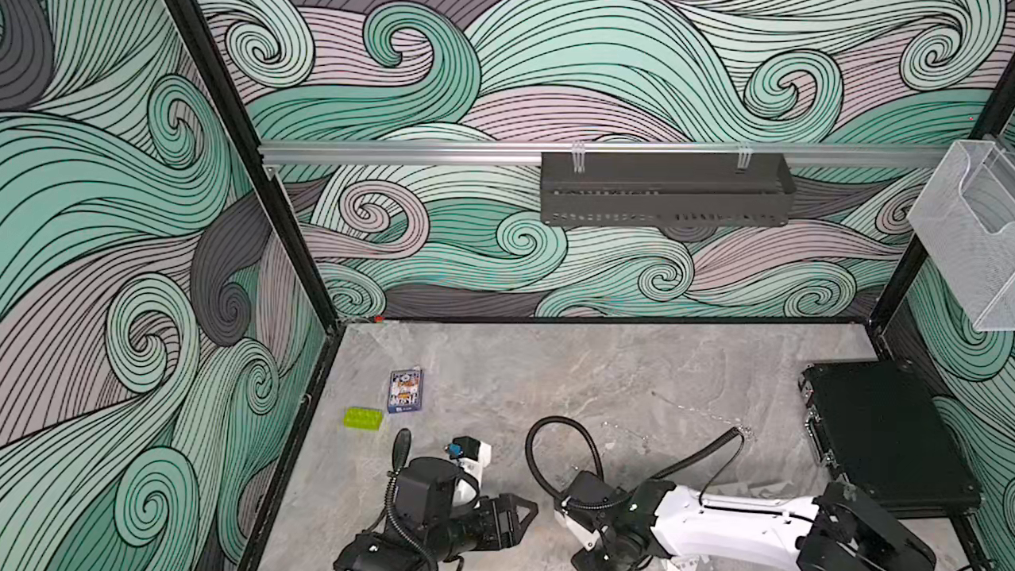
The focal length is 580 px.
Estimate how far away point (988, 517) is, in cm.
95.7
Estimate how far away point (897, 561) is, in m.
0.498
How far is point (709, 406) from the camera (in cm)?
109.1
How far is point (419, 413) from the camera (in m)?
1.088
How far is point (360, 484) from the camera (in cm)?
99.3
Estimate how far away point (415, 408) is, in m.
1.075
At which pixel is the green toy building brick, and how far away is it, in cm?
(368, 420), 105.5 cm
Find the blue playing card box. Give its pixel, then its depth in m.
(406, 386), 1.104 m
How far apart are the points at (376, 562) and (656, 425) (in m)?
0.603
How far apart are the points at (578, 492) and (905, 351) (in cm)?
85.2
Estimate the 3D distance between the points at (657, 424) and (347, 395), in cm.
59.0
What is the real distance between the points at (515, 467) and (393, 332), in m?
0.433
